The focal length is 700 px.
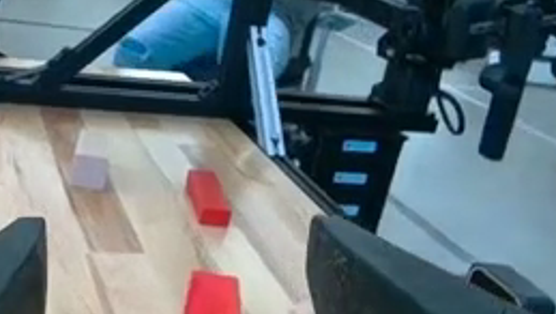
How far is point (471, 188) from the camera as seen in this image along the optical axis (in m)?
3.457

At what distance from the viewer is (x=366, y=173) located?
919 mm

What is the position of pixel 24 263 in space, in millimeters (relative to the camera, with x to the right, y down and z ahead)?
(-31, 13, 83)

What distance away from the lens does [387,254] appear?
95 mm

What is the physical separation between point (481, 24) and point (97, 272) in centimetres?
53.0

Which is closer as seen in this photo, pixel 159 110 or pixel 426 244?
pixel 159 110

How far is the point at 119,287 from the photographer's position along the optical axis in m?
0.441

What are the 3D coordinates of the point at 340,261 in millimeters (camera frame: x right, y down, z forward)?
(8, 14, 98)

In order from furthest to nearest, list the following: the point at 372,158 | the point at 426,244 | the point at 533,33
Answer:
the point at 426,244 > the point at 372,158 > the point at 533,33

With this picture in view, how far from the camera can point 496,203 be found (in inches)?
131.91

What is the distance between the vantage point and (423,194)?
127.25 inches

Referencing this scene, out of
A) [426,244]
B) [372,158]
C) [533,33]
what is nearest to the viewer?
[533,33]

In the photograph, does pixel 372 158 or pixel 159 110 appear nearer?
pixel 159 110

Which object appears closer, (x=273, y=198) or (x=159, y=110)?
(x=273, y=198)

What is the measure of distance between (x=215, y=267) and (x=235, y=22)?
36.5cm

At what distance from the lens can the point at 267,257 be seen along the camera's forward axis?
529mm

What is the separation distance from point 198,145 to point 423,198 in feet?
8.395

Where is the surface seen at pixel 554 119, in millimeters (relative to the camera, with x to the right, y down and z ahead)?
(1735, -251, 4959)

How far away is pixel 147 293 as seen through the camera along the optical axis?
44.4cm

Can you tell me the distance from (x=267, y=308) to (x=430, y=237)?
96.10 inches

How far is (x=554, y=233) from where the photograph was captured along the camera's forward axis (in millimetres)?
3155

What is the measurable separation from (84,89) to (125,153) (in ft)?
0.437

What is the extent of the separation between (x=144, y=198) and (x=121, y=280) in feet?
0.434
